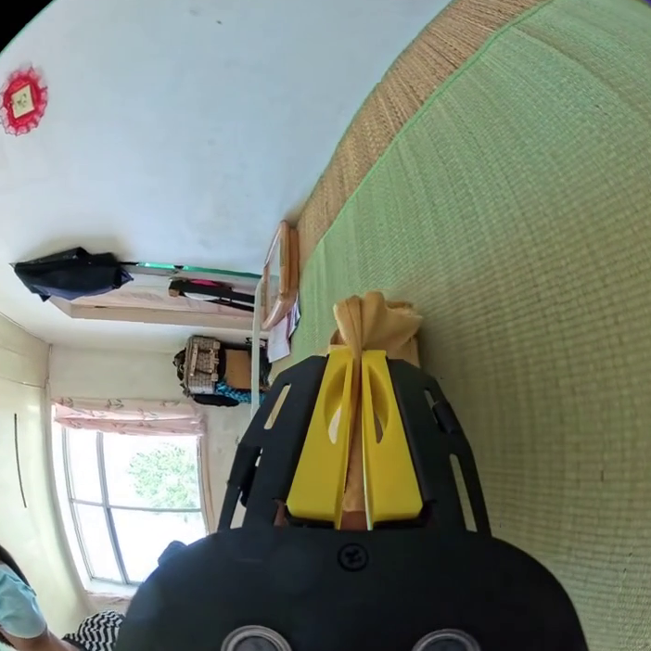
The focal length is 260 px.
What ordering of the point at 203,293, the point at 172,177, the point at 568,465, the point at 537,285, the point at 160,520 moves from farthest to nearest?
the point at 160,520, the point at 203,293, the point at 172,177, the point at 537,285, the point at 568,465

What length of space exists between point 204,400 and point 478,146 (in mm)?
3213

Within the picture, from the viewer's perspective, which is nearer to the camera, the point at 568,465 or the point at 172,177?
the point at 568,465

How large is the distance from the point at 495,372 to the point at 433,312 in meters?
0.13

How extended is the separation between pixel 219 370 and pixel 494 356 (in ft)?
8.92

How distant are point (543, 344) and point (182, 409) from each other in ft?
11.26

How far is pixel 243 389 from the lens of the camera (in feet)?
8.90

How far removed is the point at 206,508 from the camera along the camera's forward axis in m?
2.59

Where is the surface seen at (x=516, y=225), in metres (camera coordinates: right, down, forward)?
(0.200, -0.114, 0.226)

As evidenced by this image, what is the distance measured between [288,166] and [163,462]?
3.51 m

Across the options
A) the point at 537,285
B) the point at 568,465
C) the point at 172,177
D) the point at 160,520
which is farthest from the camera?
the point at 160,520

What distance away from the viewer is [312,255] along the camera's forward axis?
0.86 m

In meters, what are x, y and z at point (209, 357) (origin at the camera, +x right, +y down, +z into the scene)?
(-1.168, 0.295, 2.486)

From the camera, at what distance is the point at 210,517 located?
8.397ft

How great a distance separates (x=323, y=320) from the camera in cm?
72.5

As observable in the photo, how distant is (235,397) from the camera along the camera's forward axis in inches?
109.93

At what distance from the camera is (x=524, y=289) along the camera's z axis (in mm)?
214

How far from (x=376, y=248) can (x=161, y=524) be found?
4.12 meters

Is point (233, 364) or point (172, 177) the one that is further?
point (233, 364)

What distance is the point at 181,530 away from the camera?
8.354ft

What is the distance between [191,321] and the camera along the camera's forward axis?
2.28 metres

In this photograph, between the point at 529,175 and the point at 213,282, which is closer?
the point at 529,175

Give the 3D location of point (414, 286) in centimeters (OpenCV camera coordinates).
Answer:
(13.4, -6.2, 38.1)
